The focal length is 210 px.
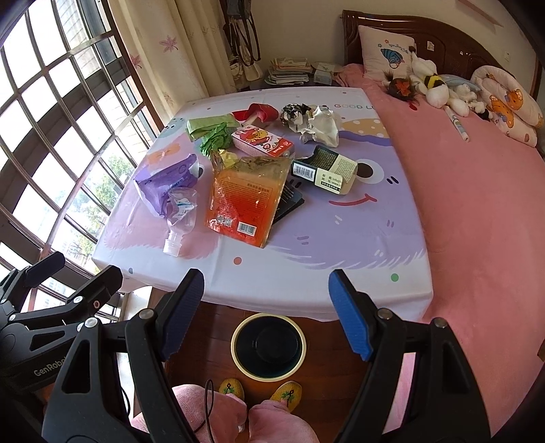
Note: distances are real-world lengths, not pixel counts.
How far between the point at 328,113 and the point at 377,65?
0.94 m

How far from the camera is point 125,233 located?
1.218 feet

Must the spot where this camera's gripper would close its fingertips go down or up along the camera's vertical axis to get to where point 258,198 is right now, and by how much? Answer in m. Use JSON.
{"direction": "up", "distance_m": 0.061}

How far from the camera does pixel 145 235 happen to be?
1.175 ft

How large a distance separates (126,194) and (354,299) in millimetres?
539

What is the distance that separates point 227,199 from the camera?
1.078 feet

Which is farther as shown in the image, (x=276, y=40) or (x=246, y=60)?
(x=276, y=40)

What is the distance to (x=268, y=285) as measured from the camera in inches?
10.68

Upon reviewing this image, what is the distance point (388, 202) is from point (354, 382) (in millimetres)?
757

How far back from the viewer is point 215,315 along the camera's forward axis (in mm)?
847

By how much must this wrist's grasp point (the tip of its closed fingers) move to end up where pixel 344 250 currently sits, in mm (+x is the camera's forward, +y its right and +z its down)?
(151, 109, 15)

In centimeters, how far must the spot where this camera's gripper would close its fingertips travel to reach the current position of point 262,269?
16.2

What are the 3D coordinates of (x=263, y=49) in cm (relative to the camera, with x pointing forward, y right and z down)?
(108.8, -2.1, -110.0)

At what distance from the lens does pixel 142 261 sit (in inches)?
12.80

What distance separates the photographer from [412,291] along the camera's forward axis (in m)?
0.22

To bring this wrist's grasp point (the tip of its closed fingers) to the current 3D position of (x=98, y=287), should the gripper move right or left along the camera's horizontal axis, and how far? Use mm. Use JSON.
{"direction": "left", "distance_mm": 125}

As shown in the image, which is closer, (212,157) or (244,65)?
(212,157)

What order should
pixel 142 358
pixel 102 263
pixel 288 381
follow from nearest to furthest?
1. pixel 142 358
2. pixel 102 263
3. pixel 288 381

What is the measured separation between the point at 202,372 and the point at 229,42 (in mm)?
1677

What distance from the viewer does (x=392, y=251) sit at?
263mm

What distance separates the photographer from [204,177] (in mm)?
417

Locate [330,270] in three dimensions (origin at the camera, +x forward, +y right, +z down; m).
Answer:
(0.268, 0.086, 0.076)

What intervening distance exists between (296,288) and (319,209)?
13.0cm

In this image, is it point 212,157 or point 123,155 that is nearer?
point 212,157

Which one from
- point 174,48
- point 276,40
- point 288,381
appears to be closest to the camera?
point 174,48

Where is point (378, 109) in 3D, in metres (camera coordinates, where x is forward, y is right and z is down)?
(0.704, 0.464, -0.436)

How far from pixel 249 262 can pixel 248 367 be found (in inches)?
19.74
